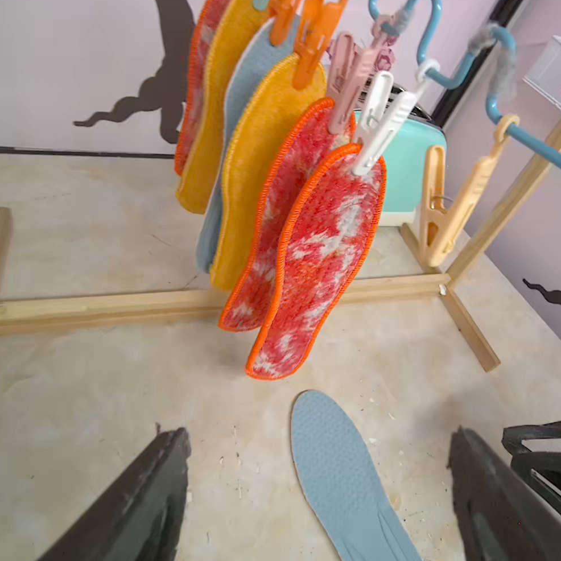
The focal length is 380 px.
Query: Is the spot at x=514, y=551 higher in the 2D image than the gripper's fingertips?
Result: No.
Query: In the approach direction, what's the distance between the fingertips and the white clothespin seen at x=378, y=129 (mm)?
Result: About 182 millimeters along the axis.
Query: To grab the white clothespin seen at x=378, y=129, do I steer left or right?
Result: I'm going with right.
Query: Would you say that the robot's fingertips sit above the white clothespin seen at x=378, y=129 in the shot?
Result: No.
